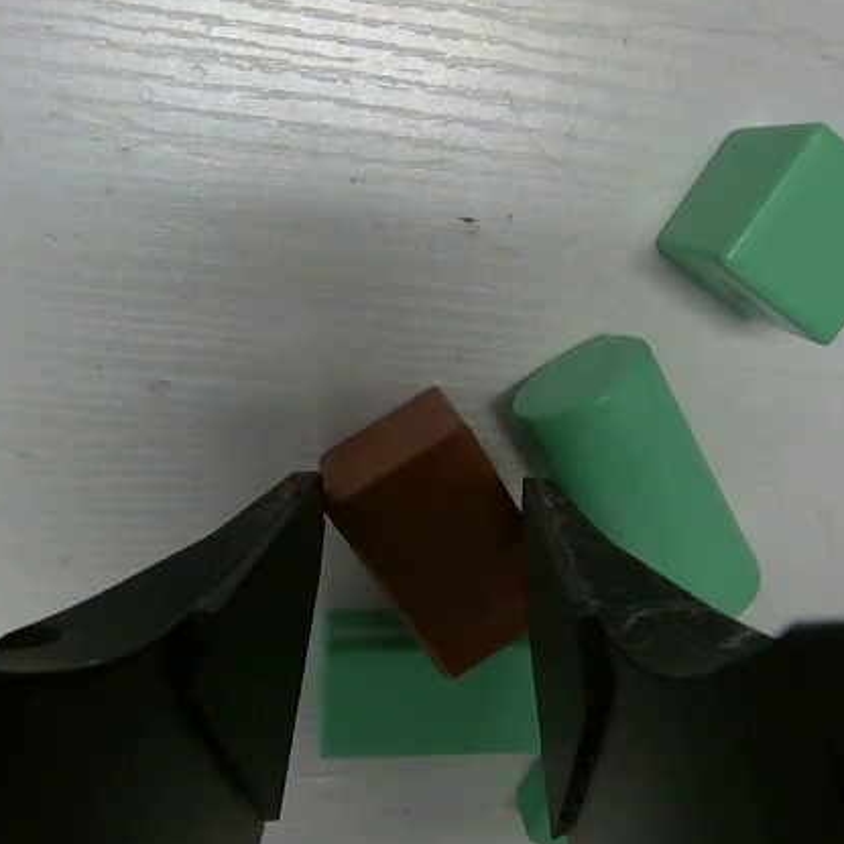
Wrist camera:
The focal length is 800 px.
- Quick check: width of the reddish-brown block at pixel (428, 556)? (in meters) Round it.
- 0.03m
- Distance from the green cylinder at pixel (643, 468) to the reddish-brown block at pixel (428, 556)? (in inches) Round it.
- 2in
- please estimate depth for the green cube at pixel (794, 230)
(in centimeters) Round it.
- 14cm
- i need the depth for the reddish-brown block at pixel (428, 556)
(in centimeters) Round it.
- 15cm
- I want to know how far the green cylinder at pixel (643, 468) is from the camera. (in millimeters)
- 154mm
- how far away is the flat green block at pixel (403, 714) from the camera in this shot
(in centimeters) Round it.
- 17cm
